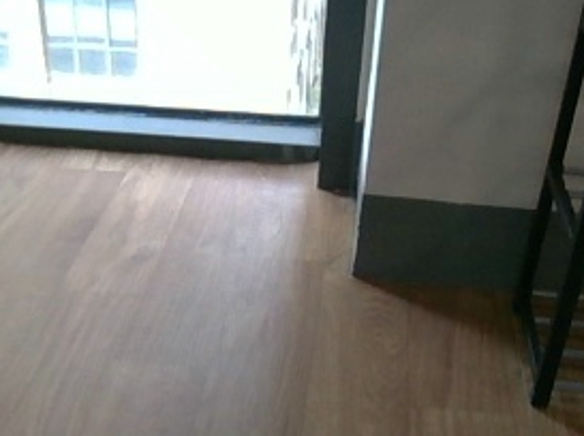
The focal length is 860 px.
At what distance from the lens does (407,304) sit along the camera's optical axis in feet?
3.479

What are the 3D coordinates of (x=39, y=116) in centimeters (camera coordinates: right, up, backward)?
(-44.5, 17.7, -152.1)

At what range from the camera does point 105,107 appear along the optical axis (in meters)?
1.543

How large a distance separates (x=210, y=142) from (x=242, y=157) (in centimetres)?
6.0

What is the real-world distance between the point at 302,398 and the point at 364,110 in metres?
0.456

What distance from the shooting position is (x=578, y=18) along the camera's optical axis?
87.7 cm

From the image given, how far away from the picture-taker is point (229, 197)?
1.342 m

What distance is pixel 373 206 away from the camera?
105.0 centimetres

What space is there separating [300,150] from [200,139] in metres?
0.173

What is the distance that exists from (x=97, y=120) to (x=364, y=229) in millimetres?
644

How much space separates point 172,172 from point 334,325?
534mm

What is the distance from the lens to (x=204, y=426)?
2.747 feet

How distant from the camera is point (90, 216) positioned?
1.269 m

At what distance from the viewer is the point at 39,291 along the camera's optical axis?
3.502ft

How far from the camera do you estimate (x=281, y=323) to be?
1012mm

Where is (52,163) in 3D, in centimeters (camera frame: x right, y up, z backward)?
(-40.7, 9.1, -145.8)

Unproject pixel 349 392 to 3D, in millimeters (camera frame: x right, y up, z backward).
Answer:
(61, -186, -896)

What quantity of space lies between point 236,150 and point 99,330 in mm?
555
